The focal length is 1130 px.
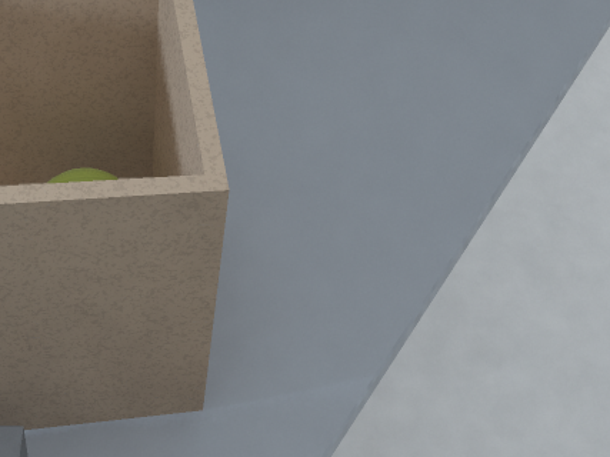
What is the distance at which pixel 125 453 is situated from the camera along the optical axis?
686 millimetres

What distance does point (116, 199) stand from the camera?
0.527 meters

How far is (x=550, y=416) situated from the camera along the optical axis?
5.502 feet

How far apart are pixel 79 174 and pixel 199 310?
0.157 metres

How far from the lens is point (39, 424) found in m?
0.685

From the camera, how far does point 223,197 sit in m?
0.541

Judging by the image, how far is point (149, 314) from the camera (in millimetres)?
611

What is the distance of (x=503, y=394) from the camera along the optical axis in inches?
66.51

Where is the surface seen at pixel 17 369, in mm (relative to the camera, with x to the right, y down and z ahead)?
(-159, 78, 630)

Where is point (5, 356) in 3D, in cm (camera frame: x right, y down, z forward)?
(-16.2, 6.9, 61.7)

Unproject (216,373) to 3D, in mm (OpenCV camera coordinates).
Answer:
(-57, 93, 728)

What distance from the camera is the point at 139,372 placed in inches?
25.87

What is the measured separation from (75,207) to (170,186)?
4.5 centimetres

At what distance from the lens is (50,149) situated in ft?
2.537
